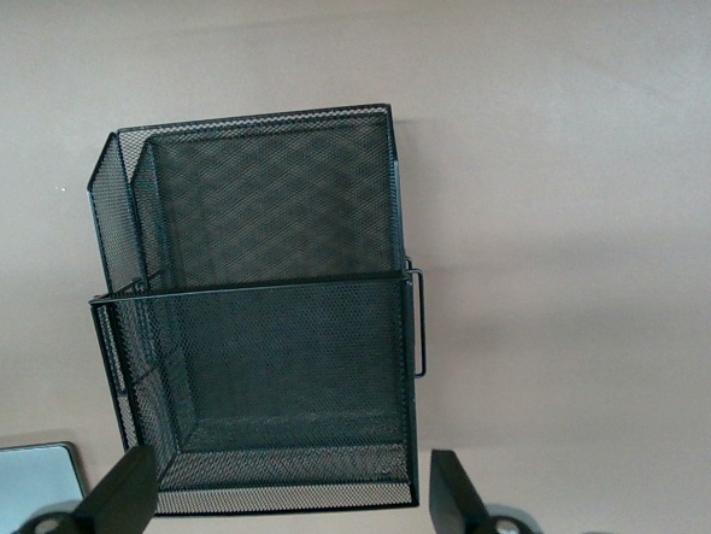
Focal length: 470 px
What distance is the basket @ (254, 318) from the robot's fingertips, in centimetres? Digits only.
35.7

